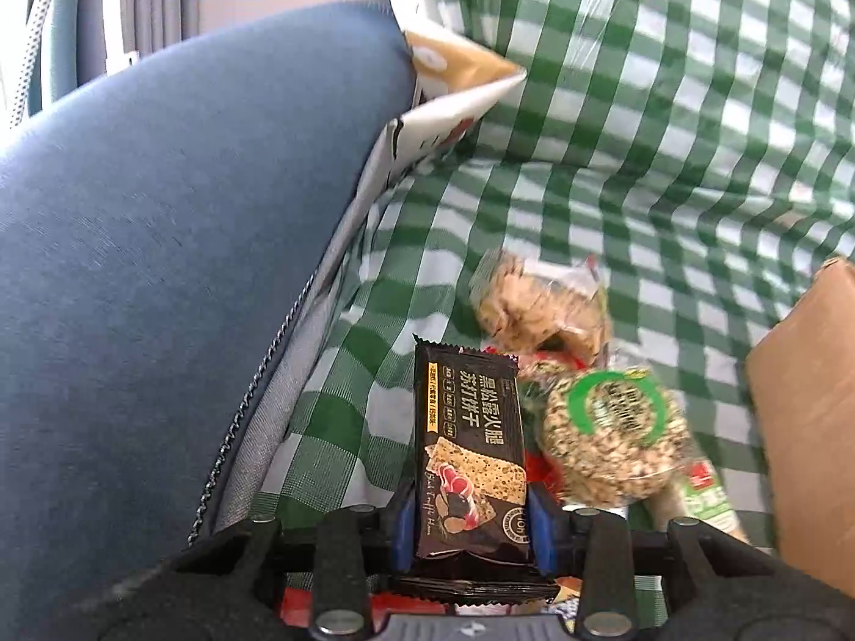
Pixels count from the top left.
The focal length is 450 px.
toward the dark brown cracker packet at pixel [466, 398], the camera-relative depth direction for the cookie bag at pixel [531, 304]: closer
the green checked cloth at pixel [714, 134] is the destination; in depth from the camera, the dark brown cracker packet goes farther
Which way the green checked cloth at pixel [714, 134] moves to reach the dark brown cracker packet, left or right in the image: left.
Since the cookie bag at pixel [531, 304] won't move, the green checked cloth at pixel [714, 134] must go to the left in the image to meet it.
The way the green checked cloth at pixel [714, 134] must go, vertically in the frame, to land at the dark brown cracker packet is down.
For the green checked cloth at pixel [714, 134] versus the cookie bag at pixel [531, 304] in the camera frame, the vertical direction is up.
